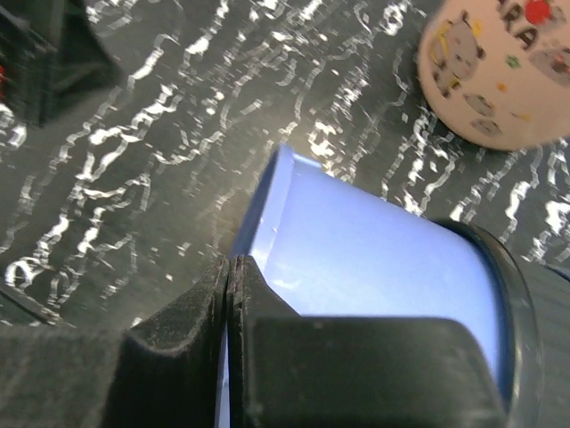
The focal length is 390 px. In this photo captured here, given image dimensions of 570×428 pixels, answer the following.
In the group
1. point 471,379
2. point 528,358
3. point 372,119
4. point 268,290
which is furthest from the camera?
point 372,119

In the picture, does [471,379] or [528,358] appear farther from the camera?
[528,358]

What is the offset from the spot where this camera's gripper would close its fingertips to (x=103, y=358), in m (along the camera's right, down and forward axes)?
(0.005, -0.005, -0.114)

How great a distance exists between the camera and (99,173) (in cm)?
41.4

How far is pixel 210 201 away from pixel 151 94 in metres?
0.144

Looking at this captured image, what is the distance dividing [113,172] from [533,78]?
0.417 metres

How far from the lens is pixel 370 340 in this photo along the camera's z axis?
0.034 metres

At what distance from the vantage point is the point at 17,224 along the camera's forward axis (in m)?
0.390

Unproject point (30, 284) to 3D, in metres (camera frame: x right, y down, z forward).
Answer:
(-0.268, 0.075, 0.382)

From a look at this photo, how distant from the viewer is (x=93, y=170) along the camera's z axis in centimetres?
41.3

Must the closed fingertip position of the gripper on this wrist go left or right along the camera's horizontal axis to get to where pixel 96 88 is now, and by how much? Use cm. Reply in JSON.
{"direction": "left", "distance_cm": 9.9}

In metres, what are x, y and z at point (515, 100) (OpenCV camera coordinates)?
(0.215, -0.107, 0.380)

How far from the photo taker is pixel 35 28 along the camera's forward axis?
172 millimetres

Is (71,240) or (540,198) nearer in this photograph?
(71,240)

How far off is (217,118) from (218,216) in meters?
0.116

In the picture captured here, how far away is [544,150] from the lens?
51.1 cm

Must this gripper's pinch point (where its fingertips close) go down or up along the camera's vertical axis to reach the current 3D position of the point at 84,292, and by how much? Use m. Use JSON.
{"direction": "down", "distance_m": 0.065}

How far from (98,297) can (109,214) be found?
9.0cm

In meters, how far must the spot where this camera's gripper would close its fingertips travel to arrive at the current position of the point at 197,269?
0.281

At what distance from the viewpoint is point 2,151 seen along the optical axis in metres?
0.400

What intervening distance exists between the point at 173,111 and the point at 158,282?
0.640 feet

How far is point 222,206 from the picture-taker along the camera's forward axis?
0.431 meters

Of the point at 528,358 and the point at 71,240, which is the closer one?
the point at 528,358

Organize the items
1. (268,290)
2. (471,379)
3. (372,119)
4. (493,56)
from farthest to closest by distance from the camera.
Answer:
(372,119), (493,56), (268,290), (471,379)

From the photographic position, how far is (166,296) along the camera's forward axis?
0.404m

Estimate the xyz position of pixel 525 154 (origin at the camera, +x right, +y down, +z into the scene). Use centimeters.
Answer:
(29.8, -7.4, 50.6)

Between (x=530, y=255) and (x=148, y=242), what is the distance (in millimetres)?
448
